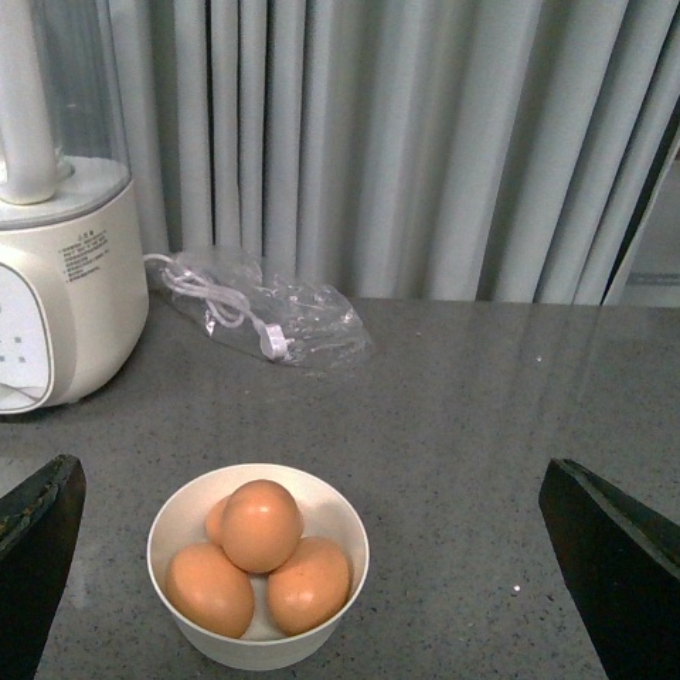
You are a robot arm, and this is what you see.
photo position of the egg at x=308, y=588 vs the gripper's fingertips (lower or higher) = Lower.
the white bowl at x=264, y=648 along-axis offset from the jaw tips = 7.9 centimeters.
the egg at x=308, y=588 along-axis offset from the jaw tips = 10.9 centimeters.
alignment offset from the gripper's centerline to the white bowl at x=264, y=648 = Left: 0.5 centimeters; down: 18.1 centimeters.
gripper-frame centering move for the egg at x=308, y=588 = Right: 1.7 centimeters; down: 17.7 centimeters.
